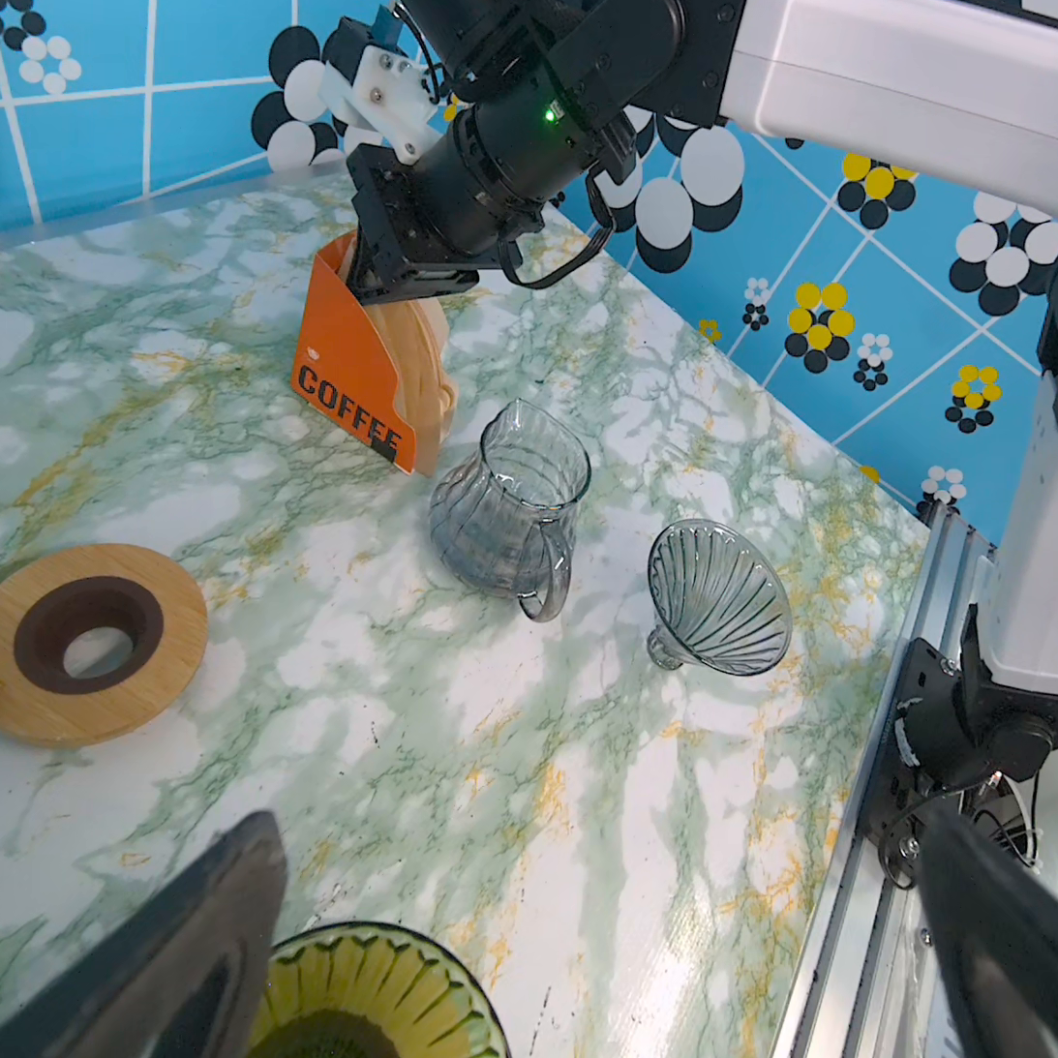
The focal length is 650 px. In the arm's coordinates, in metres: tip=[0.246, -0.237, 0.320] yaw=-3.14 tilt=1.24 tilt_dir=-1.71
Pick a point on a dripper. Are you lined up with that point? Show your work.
Dripper: pixel (372, 1018)
Spot straight below the gripper: (387, 996)
Offset right in the image: about -0.004 m
Offset up in the image: about -0.005 m
Image right, in the arm's axes = (cos(yaw), sin(yaw)) = (cos(-3.14), sin(-3.14)) = (-1.000, -0.002)
Image up, in the arm's axes = (-sin(yaw), cos(yaw)) = (0.002, -1.000)
Move = offset right * image right + offset up * image up = -0.004 * (-1.000, -0.002) + (-0.005) * (0.002, -1.000) = (0.004, 0.005) m
Goal = tip + move = (0.246, -0.237) + (0.004, 0.005) = (0.250, -0.232) m
Length of the move = sqrt(0.004^2 + 0.005^2) = 0.006 m
Lined up (within 0.02 m)? 0.006 < 0.02, so yes
